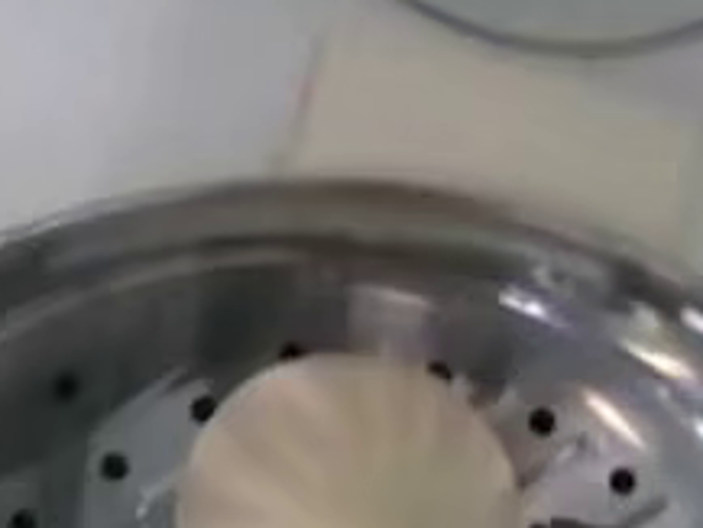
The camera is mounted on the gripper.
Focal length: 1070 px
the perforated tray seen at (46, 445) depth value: 24.8 cm
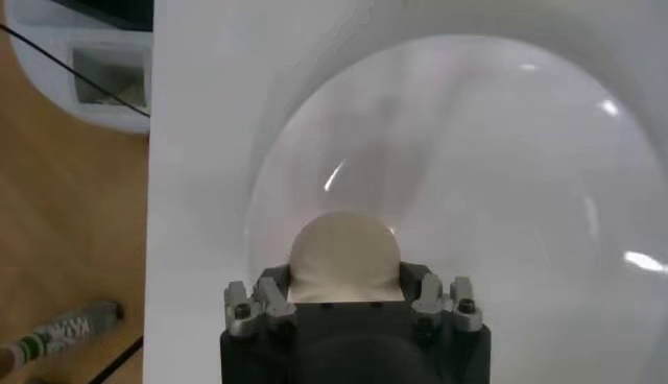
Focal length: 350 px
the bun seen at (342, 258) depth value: 22.9 cm
